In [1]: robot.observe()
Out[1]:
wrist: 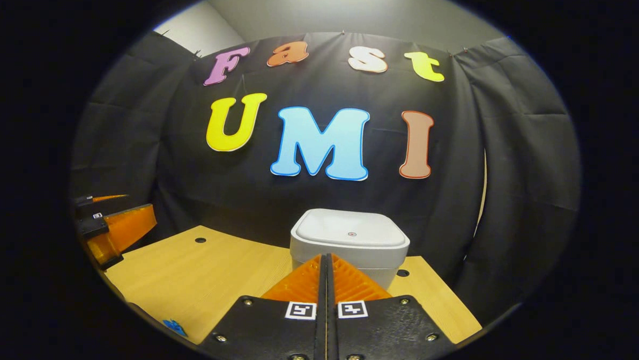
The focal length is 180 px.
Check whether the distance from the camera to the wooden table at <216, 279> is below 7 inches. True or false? false
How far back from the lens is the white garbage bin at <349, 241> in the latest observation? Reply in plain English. About 9.5 inches from the camera.
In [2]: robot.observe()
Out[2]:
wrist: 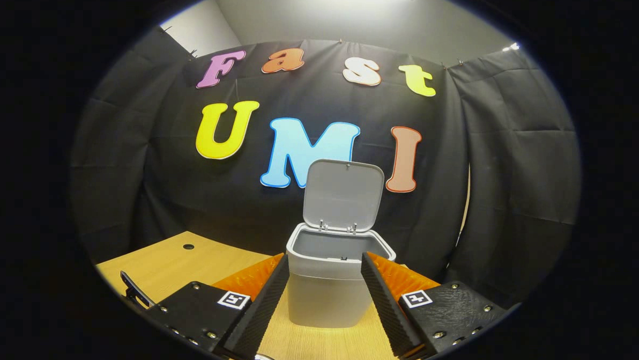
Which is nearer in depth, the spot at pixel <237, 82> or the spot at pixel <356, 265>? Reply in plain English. The spot at pixel <356, 265>, I think.
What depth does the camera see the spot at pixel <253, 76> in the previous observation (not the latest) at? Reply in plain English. The camera is 25.3 inches from the spot at pixel <253, 76> in the previous observation (not the latest).
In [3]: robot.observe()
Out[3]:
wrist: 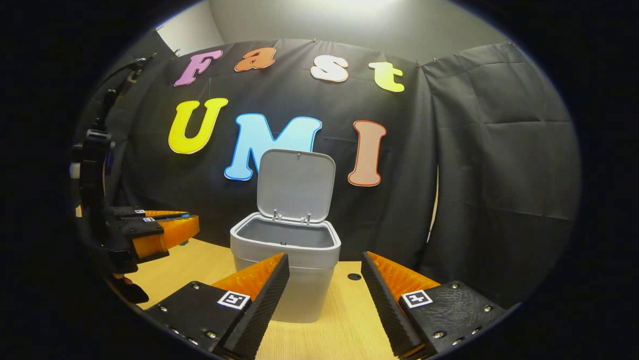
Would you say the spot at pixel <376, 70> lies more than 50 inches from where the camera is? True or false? false
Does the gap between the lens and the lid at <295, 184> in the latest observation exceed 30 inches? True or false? false
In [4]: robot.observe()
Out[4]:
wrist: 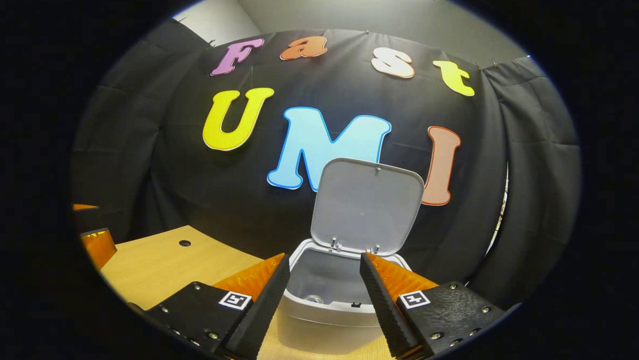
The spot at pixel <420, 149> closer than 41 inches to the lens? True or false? true
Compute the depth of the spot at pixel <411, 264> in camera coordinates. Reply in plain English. Around 20.0 inches.
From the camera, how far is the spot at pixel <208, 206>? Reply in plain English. About 23.1 inches.
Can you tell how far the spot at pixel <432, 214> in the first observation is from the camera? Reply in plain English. 24.6 inches, roughly.
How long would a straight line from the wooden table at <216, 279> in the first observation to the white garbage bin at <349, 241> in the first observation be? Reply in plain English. approx 17.4 inches
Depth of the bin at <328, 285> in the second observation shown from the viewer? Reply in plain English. Maybe 9.8 inches.
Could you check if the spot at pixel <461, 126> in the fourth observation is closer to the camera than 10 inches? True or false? false
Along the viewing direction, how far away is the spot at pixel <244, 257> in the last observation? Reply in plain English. It's roughly 22.1 inches from the lens.
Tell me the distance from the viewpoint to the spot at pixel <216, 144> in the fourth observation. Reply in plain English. 21.6 inches.
